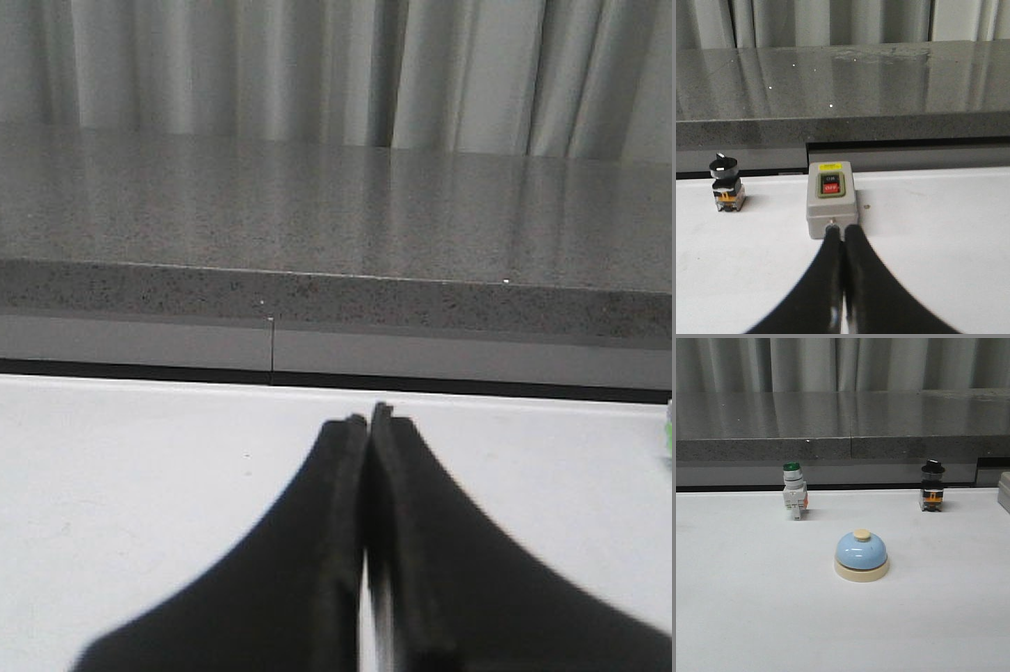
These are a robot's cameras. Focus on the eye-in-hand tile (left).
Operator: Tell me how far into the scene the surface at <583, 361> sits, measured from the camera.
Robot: 21.2 inches
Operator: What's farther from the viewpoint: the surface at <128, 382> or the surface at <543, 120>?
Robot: the surface at <543, 120>
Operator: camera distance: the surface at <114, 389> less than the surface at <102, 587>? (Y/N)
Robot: N
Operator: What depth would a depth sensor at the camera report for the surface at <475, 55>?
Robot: 40.2 inches
